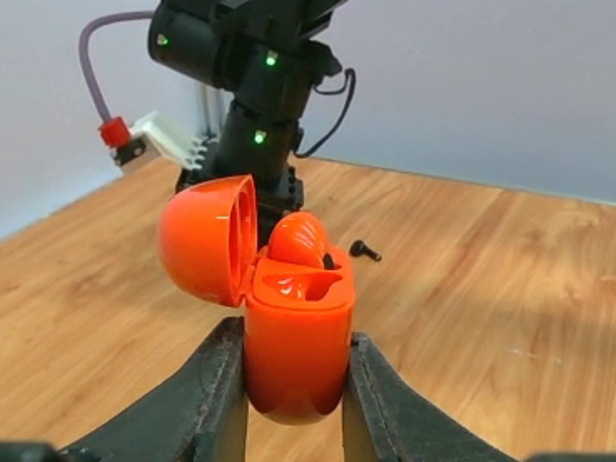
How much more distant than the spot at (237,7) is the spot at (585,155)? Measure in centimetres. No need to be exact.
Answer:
33 cm
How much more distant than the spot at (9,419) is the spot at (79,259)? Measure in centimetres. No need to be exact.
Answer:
20 cm
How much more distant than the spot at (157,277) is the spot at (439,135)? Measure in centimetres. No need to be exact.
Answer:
26 cm
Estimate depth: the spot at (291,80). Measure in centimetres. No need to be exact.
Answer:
47 cm
